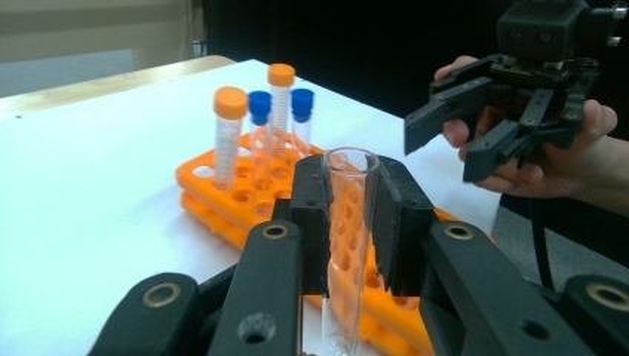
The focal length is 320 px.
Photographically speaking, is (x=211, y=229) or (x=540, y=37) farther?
(x=211, y=229)

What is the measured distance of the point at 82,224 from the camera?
25.8 centimetres

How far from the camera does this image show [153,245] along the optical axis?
0.254 m

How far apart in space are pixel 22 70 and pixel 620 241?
2.799 metres

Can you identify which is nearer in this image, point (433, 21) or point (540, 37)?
point (540, 37)

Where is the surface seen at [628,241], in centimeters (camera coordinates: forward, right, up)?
(112.4, 111.1, -22.5)

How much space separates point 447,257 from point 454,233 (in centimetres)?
1.1

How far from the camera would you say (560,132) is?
0.190 m

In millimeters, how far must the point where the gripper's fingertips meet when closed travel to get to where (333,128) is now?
357

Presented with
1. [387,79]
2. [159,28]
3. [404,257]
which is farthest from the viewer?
[159,28]

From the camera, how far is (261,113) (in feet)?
0.700

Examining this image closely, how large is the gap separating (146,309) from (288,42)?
1.438 metres

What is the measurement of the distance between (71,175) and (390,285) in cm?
33.0

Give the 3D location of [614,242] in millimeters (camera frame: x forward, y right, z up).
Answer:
(1153, 1093, -237)

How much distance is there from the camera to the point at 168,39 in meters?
1.672

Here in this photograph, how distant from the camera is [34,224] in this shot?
0.250m

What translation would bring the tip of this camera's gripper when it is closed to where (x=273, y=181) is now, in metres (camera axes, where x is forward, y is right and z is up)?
(0.155, -0.043, 0.003)

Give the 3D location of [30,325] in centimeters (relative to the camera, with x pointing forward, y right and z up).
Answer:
(19.3, -17.1, -9.0)

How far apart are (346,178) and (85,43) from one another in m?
1.748

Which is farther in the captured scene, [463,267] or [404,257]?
[404,257]

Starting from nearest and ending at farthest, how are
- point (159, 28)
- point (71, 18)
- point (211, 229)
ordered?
point (211, 229), point (71, 18), point (159, 28)

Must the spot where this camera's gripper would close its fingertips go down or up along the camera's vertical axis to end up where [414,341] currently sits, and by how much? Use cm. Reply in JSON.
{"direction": "down", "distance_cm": 8.8}

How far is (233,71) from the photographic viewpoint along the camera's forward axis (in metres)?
0.572

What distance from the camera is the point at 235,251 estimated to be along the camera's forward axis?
26.3 centimetres

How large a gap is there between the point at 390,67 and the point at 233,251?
1024mm

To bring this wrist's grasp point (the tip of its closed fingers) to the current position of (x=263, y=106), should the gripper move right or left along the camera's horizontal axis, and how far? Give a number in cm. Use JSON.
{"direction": "left", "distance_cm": 4.3}

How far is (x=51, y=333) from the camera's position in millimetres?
192
